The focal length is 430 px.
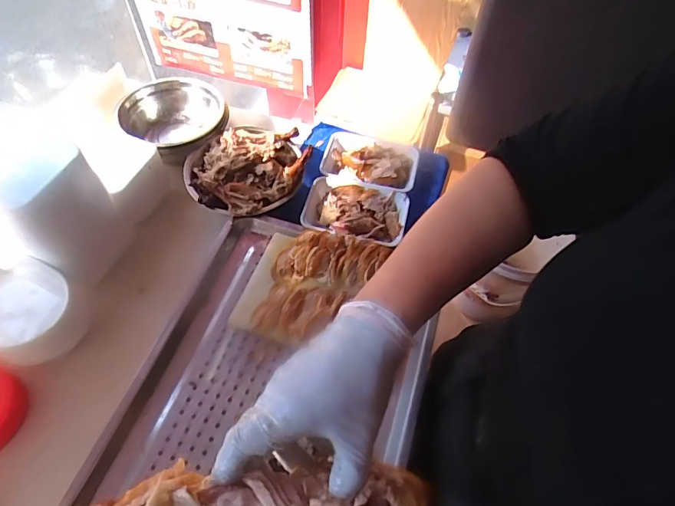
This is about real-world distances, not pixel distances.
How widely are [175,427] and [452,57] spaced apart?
135.6 centimetres

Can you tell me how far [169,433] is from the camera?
0.531m

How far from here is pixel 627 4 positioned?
830 mm

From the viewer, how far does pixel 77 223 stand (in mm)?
564

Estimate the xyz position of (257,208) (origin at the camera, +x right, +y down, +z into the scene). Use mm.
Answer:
(-129, -72, 692)

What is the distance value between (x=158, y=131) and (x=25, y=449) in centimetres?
53.4

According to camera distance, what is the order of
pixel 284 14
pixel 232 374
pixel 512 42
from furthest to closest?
pixel 284 14 > pixel 512 42 > pixel 232 374

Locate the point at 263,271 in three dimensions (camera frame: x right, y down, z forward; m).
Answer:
(-0.109, 0.028, 0.631)

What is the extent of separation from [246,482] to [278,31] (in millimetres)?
1666

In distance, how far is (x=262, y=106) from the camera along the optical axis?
205.8cm

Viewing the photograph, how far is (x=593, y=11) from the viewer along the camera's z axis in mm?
855

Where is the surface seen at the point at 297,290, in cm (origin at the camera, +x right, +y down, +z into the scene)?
(-5.6, 5.4, 61.0)

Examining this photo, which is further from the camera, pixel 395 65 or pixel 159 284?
pixel 395 65

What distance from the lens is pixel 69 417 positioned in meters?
0.614

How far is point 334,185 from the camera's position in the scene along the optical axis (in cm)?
77.1

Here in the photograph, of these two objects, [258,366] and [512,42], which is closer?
[258,366]

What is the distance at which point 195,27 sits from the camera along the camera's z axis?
2.109 m

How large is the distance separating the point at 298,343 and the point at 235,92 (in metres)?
1.671

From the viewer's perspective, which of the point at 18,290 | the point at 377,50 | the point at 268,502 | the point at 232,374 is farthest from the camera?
the point at 377,50

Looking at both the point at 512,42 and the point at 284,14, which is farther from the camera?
the point at 284,14

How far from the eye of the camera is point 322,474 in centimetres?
30.4

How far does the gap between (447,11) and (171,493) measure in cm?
185.6

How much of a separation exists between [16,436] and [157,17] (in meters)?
1.903
